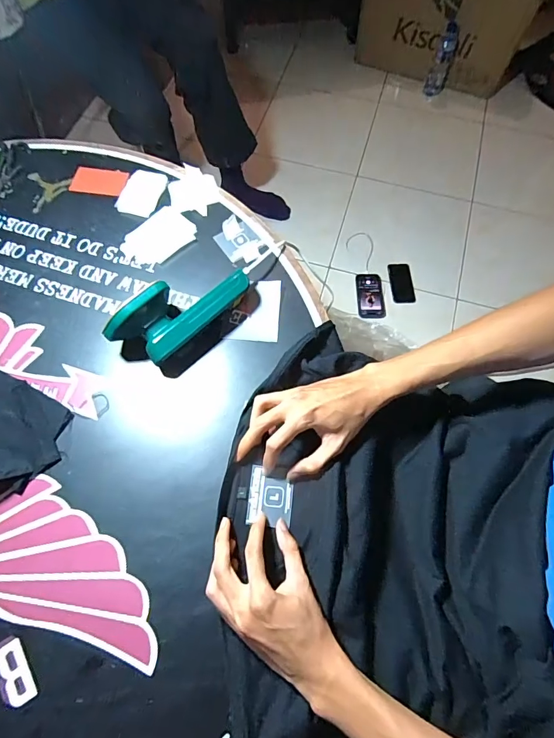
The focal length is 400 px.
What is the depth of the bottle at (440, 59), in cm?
147.4
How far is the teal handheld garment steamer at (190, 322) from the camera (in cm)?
52.0
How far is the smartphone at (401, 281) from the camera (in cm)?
124.3
